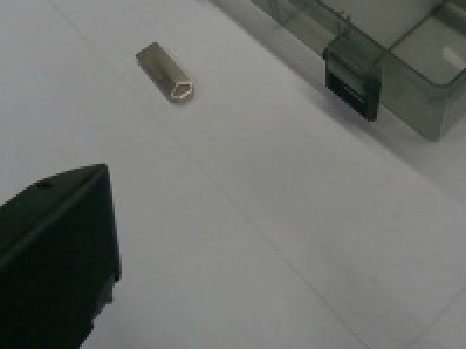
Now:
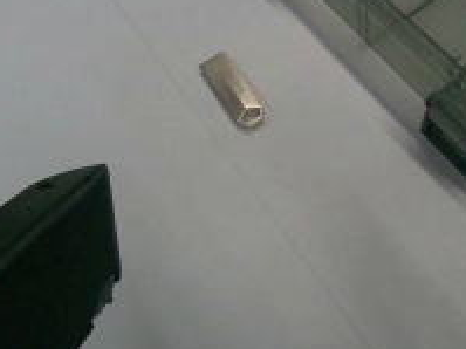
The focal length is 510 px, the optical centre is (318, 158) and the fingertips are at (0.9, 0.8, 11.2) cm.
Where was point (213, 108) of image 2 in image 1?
[149, 89]
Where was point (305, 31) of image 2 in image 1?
[227, 20]
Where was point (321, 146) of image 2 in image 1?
[245, 109]
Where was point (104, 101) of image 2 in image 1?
[53, 95]
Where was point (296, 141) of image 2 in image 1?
[222, 108]
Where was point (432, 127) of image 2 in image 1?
[334, 80]
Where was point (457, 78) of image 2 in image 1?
[345, 31]
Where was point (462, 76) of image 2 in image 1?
[348, 29]
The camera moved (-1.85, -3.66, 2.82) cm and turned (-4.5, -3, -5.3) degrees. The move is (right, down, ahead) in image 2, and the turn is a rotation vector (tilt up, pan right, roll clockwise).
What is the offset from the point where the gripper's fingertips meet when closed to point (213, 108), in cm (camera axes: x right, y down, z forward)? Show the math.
Same point in image 1: (149, 89)
Lens distortion: small
With the camera's turn undone = (149, 89) rotated by (4.5, 3, 5.3) degrees = (185, 35)
Parallax in y = 35 - 108 = -73 px
Pixels from centre = 35 - 158 = -123 px
Depth = (focal length * move down - pixels from centre * move ahead) / parallax = (510 * (-3.66) - (-123) * 2.82) / (-73) = (-1866.6 - (-346.86)) / (-73) = -1519.74 / (-73) = 20.8 cm
Right of the camera = (x - centre x) * depth / focal length = (213 - 318) * 20.8 / 510 = -4.3 cm
Down from the camera = (y - centre y) * depth / focal length = (108 - 158) * 20.8 / 510 = -2.0 cm
Offset = (right, down, depth) - fingertips = (-4.3, -2.0, 20.8) - (0.9, 0.8, 11.2) = (-5.2, -2.8, 9.6) cm
Between the fingers? no
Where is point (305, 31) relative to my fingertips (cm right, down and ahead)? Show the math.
Same point in image 1: (227, 20)
Lens distortion: small
With the camera's turn undone = (227, 20) rotated by (4.5, 3, 5.3) degrees = (268, -30)
Parallax in y = -30 - 31 = -61 px
Pixels from centre = -30 - 158 = -188 px
Depth = (focal length * move down - pixels from centre * move ahead) / parallax = (510 * (-3.66) - (-188) * 2.82) / (-61) = (-1866.6 - (-530.16)) / (-61) = -1336.44 / (-61) = 21.9 cm
Right of the camera = (x - centre x) * depth / focal length = (305 - 318) * 21.9 / 510 = -0.6 cm
Down from the camera = (y - centre y) * depth / focal length = (31 - 158) * 21.9 / 510 = -5.5 cm
Offset = (right, down, depth) - fingertips = (-0.6, -5.5, 21.9) - (0.9, 0.8, 11.2) = (-1.5, -6.3, 10.7) cm
Between the fingers? no
